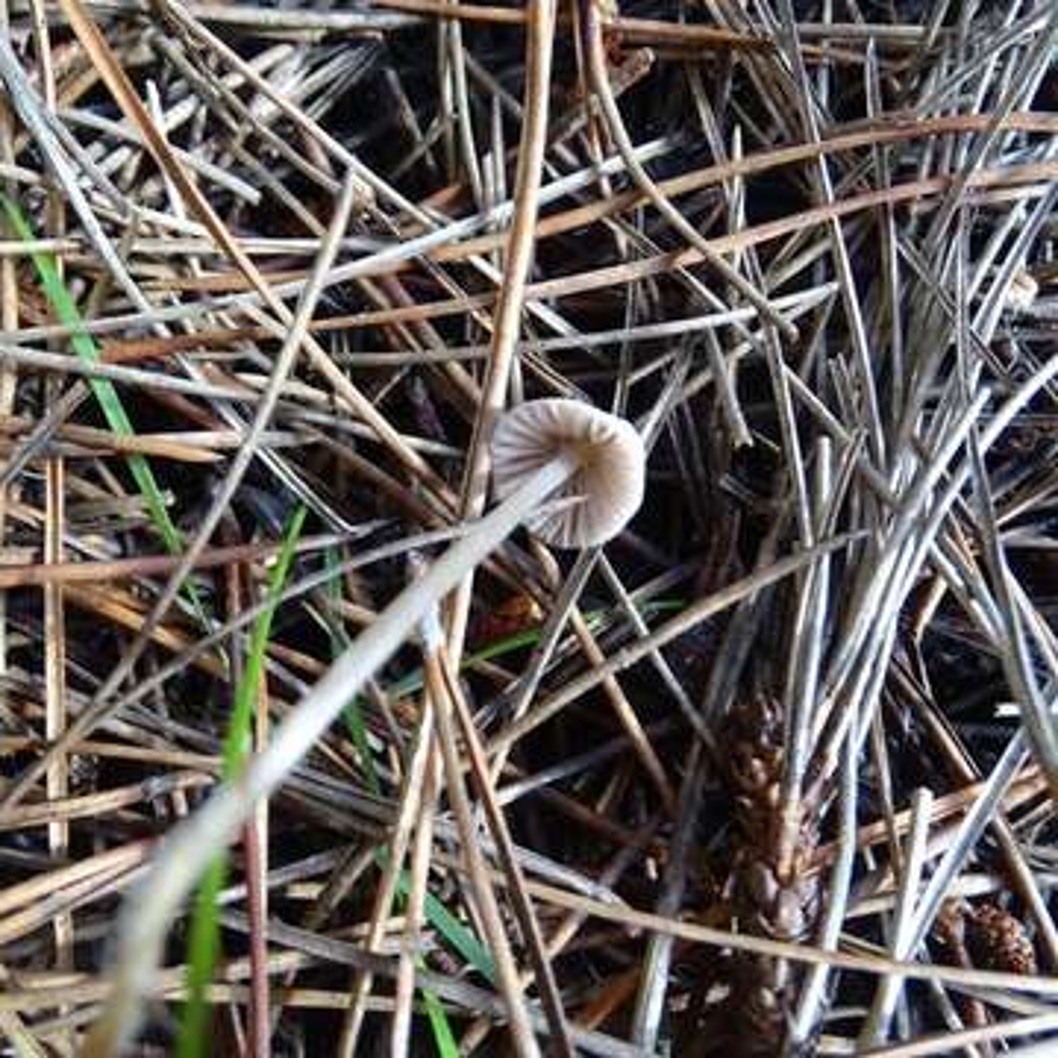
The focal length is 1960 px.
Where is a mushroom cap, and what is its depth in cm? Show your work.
Position in the image: (592, 474)
Edge pixels: (506, 412), (630, 518)
Size in the image = √((630 − 506)² + (518 − 412)²) = 163 px
True size ≈ 1.3 cm
Depth = focal length × true size ÷ size in the image = 1960 × 1.3 ÷ 163 = 15.6 cm
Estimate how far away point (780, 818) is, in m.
0.154
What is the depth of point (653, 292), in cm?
17.5
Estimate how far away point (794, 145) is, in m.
0.178
